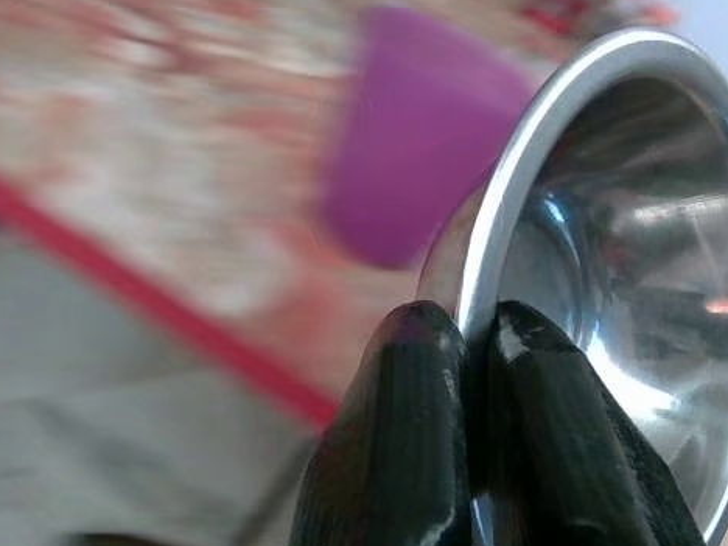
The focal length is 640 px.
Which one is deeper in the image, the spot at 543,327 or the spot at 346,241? spot at 346,241
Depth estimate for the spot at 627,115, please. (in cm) 13.1
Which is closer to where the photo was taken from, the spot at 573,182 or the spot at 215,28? spot at 573,182
